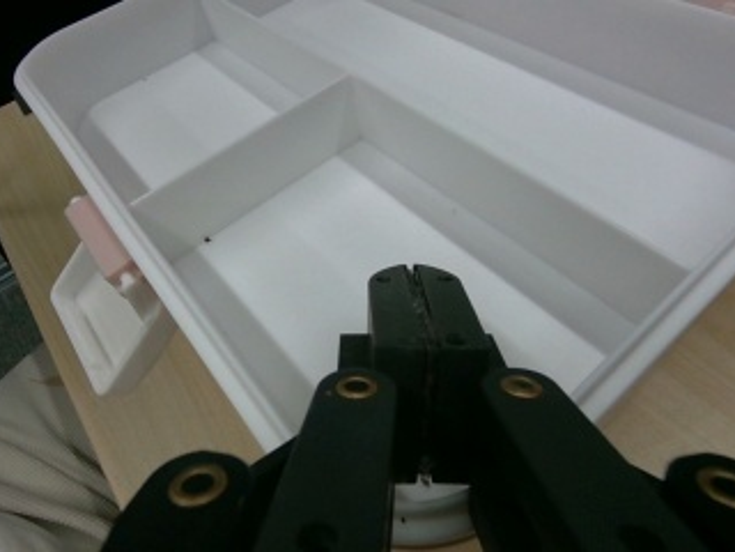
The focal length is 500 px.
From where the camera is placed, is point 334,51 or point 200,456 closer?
point 200,456

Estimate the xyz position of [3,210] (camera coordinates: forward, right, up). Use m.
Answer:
(0.336, -0.248, 0.045)

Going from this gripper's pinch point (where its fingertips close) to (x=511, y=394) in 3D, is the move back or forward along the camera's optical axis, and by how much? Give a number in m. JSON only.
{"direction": "back", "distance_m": 0.043}

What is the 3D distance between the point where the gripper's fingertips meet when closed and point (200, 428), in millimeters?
154

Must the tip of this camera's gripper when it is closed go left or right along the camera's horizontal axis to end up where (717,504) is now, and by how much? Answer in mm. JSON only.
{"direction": "right", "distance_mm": 30}

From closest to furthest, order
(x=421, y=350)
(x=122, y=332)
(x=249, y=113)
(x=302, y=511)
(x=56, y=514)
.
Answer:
(x=302, y=511) → (x=421, y=350) → (x=122, y=332) → (x=249, y=113) → (x=56, y=514)

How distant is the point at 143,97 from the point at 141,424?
14.5cm

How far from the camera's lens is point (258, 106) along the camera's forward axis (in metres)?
0.189

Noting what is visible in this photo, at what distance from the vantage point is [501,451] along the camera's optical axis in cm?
6.5

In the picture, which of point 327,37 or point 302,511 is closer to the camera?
point 302,511

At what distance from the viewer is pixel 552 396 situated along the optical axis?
2.70 inches

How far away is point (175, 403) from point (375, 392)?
7.60 inches

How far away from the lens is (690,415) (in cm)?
20.0

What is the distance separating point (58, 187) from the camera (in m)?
0.342

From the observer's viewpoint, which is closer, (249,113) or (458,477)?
(458,477)

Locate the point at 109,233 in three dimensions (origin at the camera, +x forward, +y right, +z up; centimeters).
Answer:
(12.5, -6.5, 1.1)

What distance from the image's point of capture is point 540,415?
65mm

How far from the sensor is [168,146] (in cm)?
18.4

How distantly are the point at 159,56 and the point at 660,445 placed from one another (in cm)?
25.8

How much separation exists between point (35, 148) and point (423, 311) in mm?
401

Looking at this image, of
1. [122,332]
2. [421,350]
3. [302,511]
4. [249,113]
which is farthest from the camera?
[249,113]

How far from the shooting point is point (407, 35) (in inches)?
7.93

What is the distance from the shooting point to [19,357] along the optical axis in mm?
1029

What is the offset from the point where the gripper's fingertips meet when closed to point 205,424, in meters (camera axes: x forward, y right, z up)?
(0.114, -0.082, -0.059)

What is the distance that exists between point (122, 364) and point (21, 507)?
8.79 inches

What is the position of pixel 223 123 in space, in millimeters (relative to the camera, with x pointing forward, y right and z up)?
(186, -54, 57)

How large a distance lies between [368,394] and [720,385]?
201 mm
